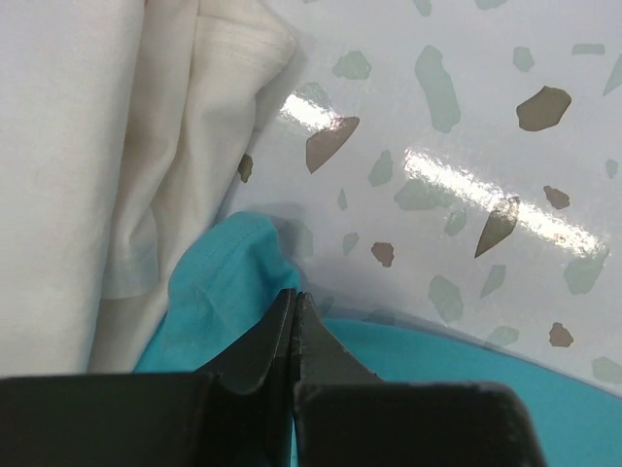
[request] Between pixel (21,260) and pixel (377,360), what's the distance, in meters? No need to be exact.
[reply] Around 0.14 m
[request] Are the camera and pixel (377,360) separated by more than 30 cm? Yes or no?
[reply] No
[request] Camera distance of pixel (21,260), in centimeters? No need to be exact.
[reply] Around 13 cm
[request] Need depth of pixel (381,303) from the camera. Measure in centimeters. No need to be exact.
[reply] Around 16 cm
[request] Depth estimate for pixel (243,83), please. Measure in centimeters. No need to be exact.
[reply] Around 13 cm
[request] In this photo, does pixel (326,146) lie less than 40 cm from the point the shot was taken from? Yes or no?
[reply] Yes
